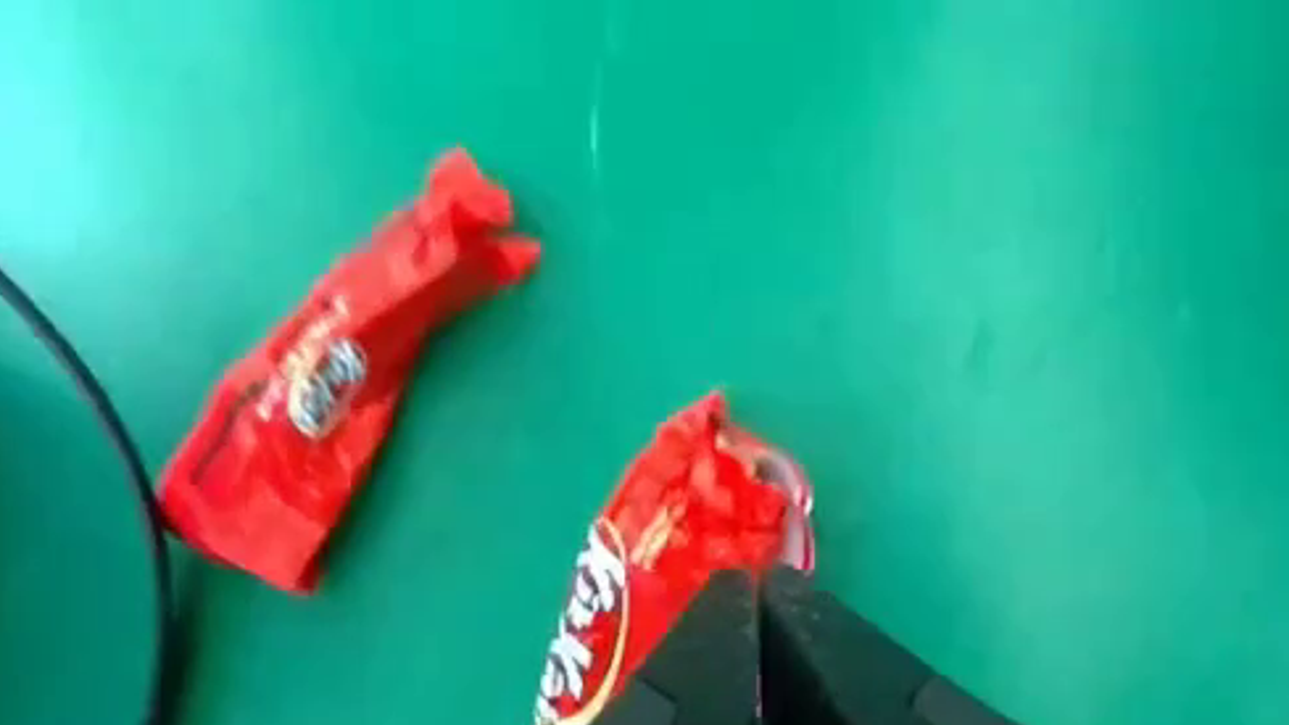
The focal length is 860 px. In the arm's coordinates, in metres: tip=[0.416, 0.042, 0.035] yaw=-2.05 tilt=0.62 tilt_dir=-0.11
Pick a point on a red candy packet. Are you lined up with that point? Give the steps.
Red candy packet: pixel (612, 570)
Where the gripper would land if it went straight down: (778, 626)
Offset right in the image ≈ -0.022 m
Offset up in the image ≈ 0.008 m
Image right, in the arm's axes = (cos(yaw), sin(yaw)) = (cos(-2.05), sin(-2.05)) = (-0.461, -0.887)
Image up, in the arm's axes = (-sin(yaw), cos(yaw)) = (0.887, -0.461)
Move = offset right × image right + offset up × image up = -0.022 × (-0.461, -0.887) + 0.008 × (0.887, -0.461) = (0.017, 0.016) m
Target = tip + move = (0.416, 0.042) + (0.017, 0.016) = (0.433, 0.058) m
Length of the move = √(0.017² + 0.016²) = 0.023 m
Lined up (within 0.02 m)? 0.023 ≥ 0.02, so no
